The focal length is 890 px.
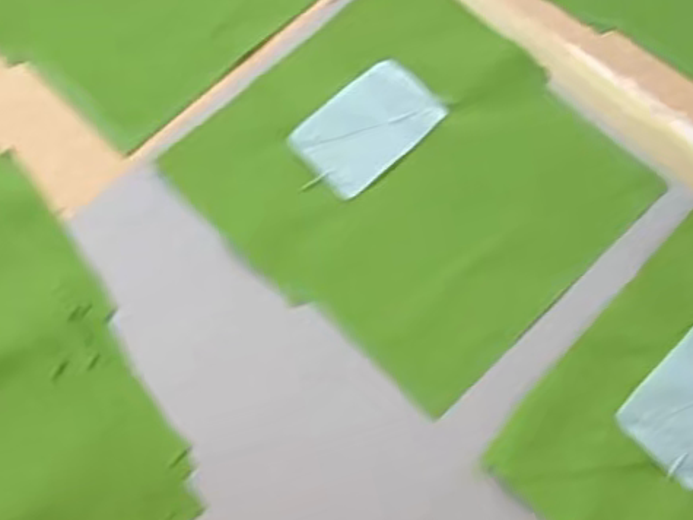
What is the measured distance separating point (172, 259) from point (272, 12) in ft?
0.411

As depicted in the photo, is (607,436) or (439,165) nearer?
(607,436)

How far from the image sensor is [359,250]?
1.223 feet

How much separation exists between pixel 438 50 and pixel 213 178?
115 millimetres

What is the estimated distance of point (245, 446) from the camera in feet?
1.144

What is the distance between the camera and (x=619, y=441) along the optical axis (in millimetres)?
328

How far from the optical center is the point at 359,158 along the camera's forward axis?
15.28 inches

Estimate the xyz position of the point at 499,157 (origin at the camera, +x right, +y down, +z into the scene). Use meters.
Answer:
(0.066, -0.044, 0.380)

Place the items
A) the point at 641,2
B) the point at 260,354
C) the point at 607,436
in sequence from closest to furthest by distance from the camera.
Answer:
the point at 607,436 < the point at 260,354 < the point at 641,2

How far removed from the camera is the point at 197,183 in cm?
39.6

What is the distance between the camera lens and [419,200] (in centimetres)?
37.8

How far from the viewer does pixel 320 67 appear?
409 millimetres

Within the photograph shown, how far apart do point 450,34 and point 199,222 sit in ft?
0.458

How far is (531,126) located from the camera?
15.01 inches

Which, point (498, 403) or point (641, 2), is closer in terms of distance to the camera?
point (498, 403)

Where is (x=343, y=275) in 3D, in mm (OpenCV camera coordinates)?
(0, 6, 369)

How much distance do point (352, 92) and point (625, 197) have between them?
12.9 cm

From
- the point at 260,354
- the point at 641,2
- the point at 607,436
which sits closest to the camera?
the point at 607,436

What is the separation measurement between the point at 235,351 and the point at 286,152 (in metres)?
0.090

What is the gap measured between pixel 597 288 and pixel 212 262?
0.159m

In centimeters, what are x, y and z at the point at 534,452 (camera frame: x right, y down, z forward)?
(7.1, 7.3, 33.0)

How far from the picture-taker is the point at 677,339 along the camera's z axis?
1.103 ft

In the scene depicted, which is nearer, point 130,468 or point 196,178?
point 130,468
